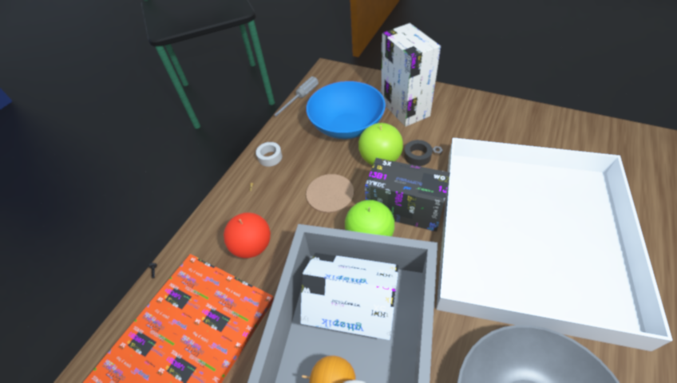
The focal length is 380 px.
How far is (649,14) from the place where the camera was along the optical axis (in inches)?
86.08

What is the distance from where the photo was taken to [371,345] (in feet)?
1.71

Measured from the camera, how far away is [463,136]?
757 mm

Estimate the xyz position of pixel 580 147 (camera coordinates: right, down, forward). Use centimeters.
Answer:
(45.1, -8.3, 71.7)

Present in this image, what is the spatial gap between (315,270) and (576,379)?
34.2 centimetres

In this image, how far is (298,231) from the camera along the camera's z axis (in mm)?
556

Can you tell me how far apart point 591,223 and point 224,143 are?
1518mm

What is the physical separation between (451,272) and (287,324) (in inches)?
9.92

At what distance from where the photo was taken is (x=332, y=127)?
79.4 centimetres

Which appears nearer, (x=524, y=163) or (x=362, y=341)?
(x=362, y=341)

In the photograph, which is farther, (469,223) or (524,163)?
(524,163)

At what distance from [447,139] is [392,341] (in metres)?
0.41

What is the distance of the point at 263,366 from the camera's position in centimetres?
44.7

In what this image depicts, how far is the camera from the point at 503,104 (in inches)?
31.75

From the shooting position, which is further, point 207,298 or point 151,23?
point 151,23

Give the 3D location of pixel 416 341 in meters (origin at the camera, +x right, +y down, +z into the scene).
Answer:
(0.105, 0.203, 0.519)

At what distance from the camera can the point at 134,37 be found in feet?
8.06
